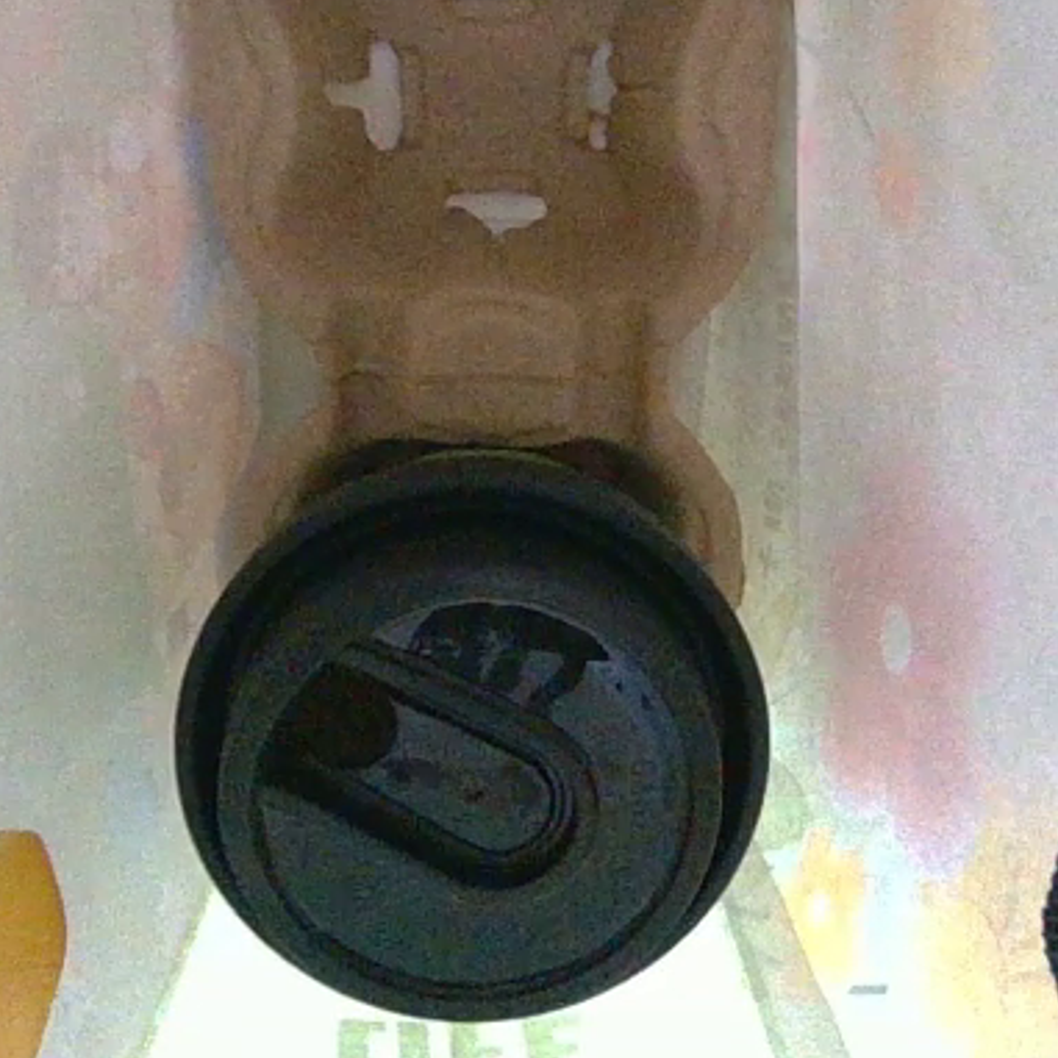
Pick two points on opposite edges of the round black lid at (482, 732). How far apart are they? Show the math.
True size ≈ 8.3 cm
Edges: (259, 932), (684, 553)
Size in pixels = √((684 - 259)² + (932 - 553)²) = 569 px
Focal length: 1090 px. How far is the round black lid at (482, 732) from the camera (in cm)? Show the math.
Distance from the camera = focal length × true size / size in pixels = 1090 × 8.3 / 569 = 15.9 cm
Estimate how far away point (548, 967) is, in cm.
16.1
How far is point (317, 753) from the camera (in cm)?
15.2
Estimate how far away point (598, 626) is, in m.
0.148
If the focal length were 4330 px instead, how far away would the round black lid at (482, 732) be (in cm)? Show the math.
Distance from the camera = focal length × true size / size in pixels = 4330 × 8.3 / 569 = 63.2 cm
